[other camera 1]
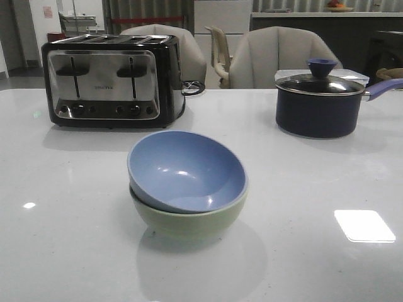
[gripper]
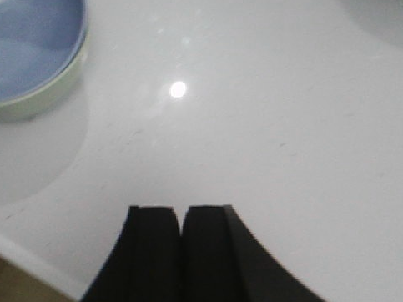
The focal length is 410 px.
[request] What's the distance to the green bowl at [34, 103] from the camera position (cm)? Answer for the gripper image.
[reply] About 29.8 centimeters.
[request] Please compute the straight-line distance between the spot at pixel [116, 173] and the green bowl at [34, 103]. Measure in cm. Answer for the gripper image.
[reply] About 8.1 centimeters.
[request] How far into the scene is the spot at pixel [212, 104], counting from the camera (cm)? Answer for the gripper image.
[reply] About 35.5 centimeters.
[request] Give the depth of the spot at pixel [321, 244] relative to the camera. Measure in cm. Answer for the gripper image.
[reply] About 31.3 centimeters.
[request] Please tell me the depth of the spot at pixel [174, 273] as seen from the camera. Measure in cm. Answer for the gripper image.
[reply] About 8.7 centimeters.
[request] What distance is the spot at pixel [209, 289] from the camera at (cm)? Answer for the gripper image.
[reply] About 8.5 centimeters.
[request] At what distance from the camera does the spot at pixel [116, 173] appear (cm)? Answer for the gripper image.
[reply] About 32.0 centimeters.
